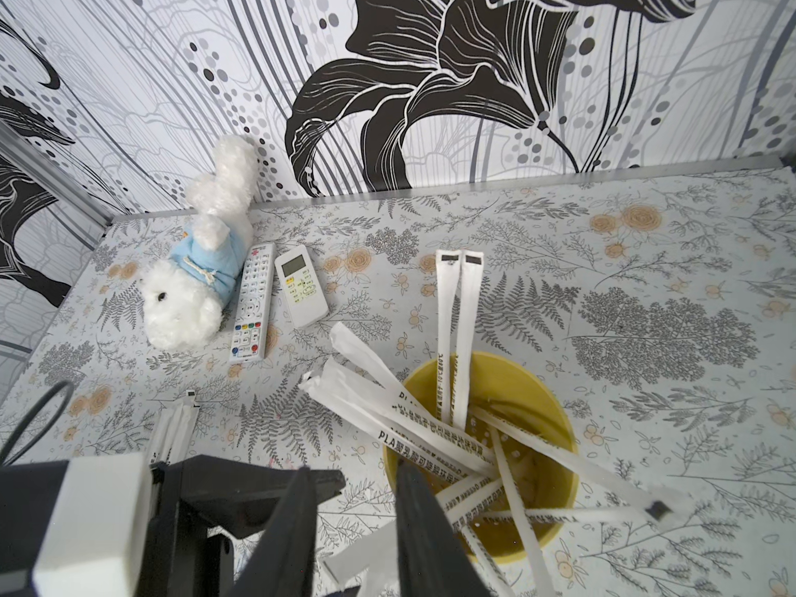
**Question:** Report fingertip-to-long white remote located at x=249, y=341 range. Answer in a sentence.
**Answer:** That's about 41.2 centimeters.

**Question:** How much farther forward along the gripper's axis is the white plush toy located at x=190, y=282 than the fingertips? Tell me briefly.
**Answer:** About 35.9 centimeters.

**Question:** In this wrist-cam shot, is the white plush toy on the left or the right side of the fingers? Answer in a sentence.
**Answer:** It's left for the white plush toy.

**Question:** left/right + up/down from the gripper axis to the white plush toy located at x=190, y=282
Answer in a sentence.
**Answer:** It's 22.8 centimeters to the left and 11.8 centimeters down in the gripper's frame.

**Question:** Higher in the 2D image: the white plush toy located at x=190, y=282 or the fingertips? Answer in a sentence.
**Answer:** In the 2D image, the white plush toy located at x=190, y=282 appears higher than the fingertips.

